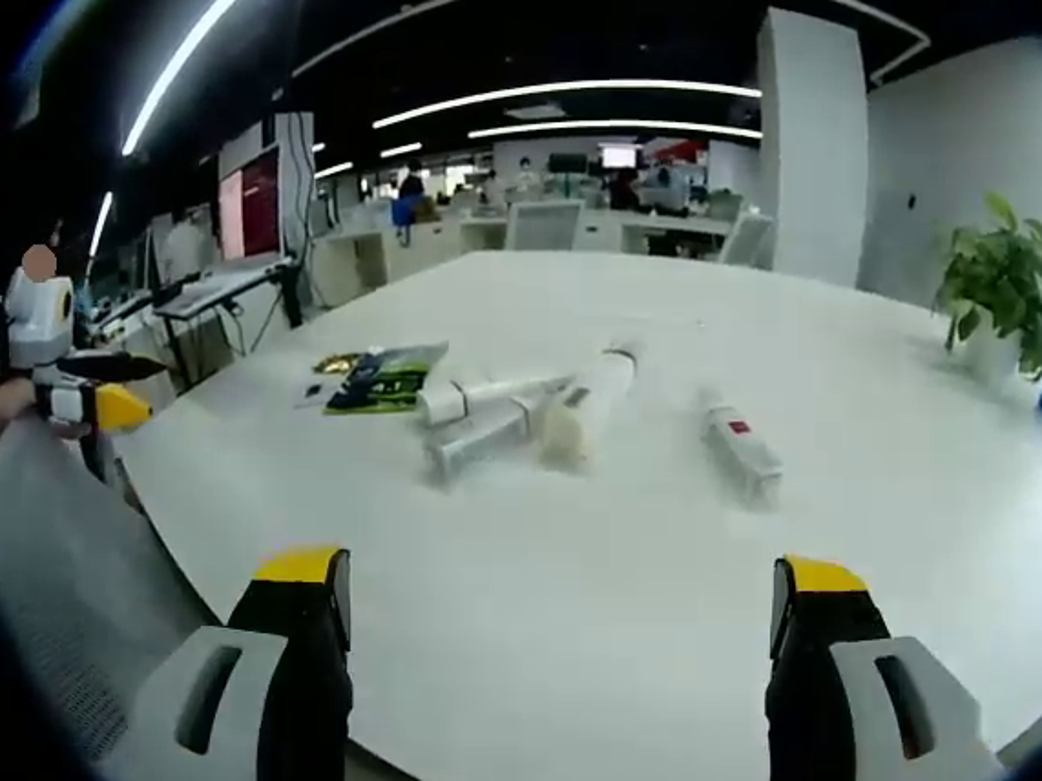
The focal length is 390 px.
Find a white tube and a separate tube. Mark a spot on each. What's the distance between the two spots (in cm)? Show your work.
White tube: pixel (577, 416), depth ≈ 27.8 cm
Separate tube: pixel (499, 427), depth ≈ 29.0 cm
Difference in the image plane ≈ 5.9 cm
Depth difference = 29.0 − 27.8 = 1.2 cm
Distance = √(difference in the image plane² + depth difference²) = √(5.9² + 1.2²) = 6.0 cm
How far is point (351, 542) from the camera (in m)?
0.219
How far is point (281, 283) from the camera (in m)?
0.739
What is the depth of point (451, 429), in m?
0.285
